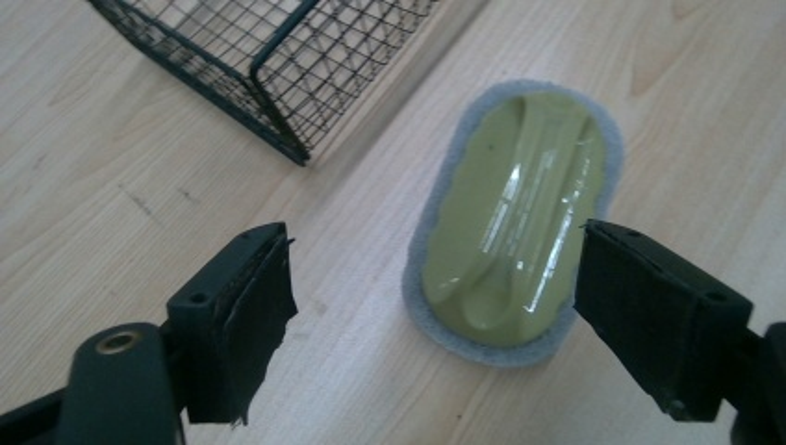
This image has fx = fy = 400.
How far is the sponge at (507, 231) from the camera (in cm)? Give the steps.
Physical size ≈ 13.3 cm
Opposite edges: (467, 359), (553, 86)
Apparent size = √((553 − 467)² + (359 − 86)²) = 286 px
Distance = focal length × physical size / apparent size = 400 × 13.3 / 286 = 18.6 cm
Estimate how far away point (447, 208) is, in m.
0.179
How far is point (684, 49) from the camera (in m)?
0.222
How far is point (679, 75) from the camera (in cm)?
21.8
